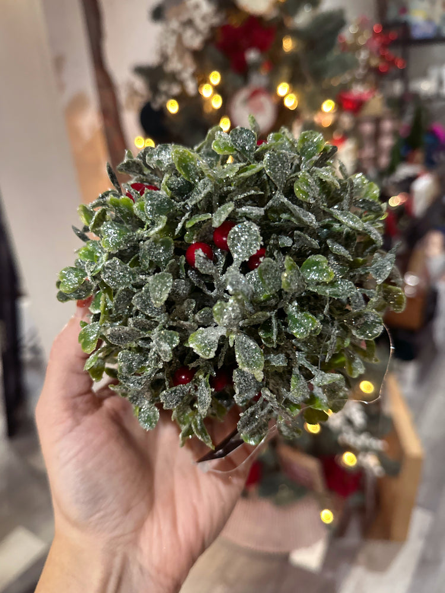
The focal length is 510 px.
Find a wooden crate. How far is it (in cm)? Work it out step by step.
Location: (408, 474)
Edges: (394, 376), (394, 541)
Apparent size = 541 - 376 = 165 px
True size ≈ 18.7 cm
Distance from the camera = focal length · true size / apparent size = 510 · 18.7 / 165 = 57.8 cm
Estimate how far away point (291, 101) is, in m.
0.49
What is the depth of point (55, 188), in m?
0.49
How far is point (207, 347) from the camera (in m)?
0.22
